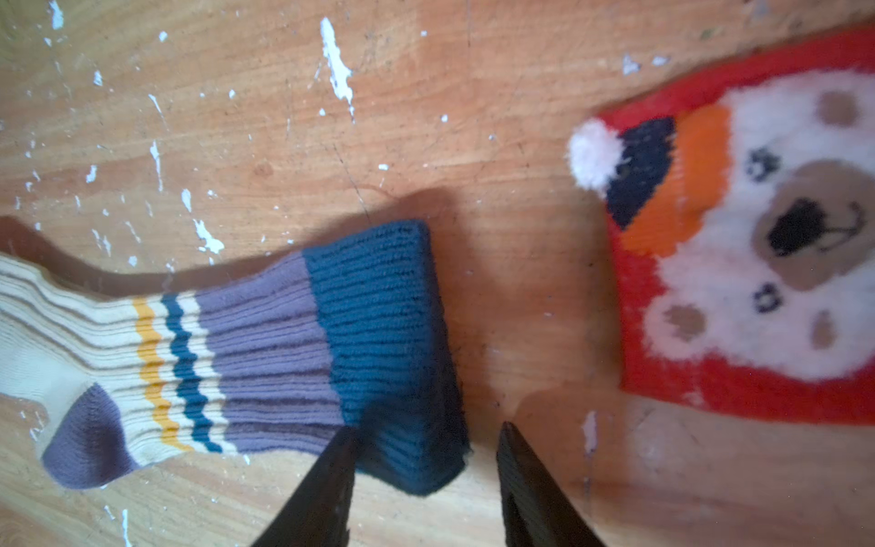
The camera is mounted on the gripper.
Align with the sock seen at 727,167: left or right?
right
Along the direction of approach, how far does the sock seen at 727,167 lie ahead of the tips? I need it in cm. Digits only.
0.5
